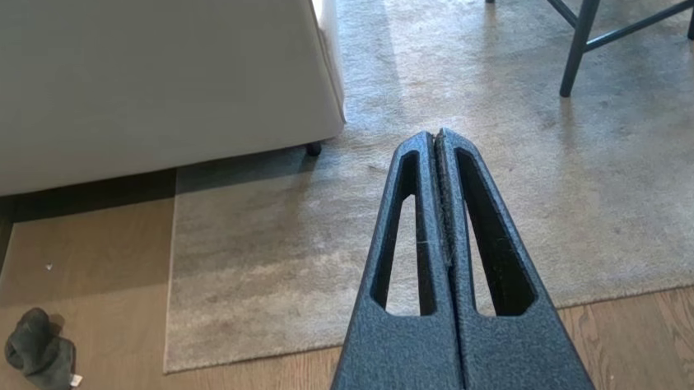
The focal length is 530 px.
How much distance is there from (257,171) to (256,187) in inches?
1.70

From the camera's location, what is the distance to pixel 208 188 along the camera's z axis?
4.206 ft

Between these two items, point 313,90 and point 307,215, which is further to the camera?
point 307,215

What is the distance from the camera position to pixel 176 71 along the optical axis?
0.895 metres

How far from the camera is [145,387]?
1.105m

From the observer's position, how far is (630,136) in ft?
3.793

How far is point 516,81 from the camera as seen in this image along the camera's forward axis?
1.278m

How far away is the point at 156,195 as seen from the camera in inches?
51.55

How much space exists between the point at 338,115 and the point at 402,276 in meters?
0.346

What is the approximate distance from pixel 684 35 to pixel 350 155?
2.953ft

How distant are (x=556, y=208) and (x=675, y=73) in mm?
485

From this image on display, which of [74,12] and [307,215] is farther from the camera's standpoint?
[307,215]

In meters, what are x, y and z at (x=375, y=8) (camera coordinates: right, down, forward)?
(0.083, -0.522, 1.468)

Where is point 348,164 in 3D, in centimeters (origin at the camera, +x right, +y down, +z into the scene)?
(0.7, -7.0, 124.8)

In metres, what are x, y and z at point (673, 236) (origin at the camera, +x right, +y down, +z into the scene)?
(0.671, 0.087, 1.040)

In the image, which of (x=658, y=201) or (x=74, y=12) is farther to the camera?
(x=658, y=201)

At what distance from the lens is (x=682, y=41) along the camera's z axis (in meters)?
1.250

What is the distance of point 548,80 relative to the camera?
4.140 feet

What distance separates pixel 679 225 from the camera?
1.046 metres

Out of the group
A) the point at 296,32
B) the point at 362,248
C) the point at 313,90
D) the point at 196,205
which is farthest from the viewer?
the point at 196,205

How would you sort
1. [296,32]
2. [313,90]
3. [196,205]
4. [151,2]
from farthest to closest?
[196,205]
[313,90]
[296,32]
[151,2]

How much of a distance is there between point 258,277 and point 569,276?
0.642 m

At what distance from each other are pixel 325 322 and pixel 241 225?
300 millimetres
